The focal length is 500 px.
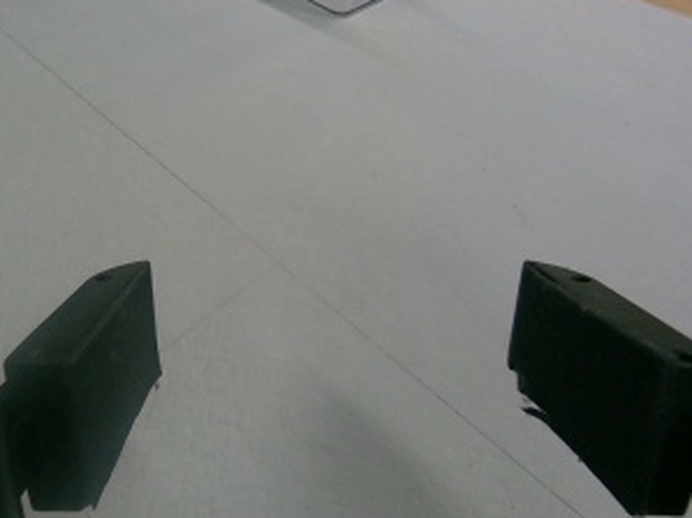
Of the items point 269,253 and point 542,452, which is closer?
point 542,452

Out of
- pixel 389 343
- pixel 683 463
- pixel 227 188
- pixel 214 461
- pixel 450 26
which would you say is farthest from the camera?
pixel 450 26

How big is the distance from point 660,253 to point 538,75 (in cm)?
11.7

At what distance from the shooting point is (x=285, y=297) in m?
0.173

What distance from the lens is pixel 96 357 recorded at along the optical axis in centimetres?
6.8

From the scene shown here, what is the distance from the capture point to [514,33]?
0.296m

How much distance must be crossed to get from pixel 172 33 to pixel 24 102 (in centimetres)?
8.8

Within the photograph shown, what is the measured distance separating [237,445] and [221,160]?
120mm

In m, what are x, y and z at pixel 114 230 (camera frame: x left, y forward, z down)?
(0.088, 0.182, -0.011)

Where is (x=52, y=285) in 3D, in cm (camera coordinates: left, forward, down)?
(10.3, 16.5, 0.9)

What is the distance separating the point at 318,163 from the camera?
0.706 feet

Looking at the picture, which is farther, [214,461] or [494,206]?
[494,206]

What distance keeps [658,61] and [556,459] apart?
23.9 centimetres

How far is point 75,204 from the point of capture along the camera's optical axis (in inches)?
7.38

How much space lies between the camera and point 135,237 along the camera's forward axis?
181 mm

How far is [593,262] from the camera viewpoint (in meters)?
0.197

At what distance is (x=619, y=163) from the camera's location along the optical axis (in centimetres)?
23.4

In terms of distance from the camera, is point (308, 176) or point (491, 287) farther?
point (308, 176)

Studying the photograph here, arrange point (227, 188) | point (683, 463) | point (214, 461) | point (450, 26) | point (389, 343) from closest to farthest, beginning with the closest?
point (683, 463), point (214, 461), point (389, 343), point (227, 188), point (450, 26)

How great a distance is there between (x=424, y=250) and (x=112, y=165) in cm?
13.3

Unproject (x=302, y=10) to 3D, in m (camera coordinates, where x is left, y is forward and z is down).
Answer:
(0.026, 0.292, -0.145)

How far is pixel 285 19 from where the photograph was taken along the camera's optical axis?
0.284m

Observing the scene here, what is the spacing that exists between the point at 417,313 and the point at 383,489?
5.9 cm
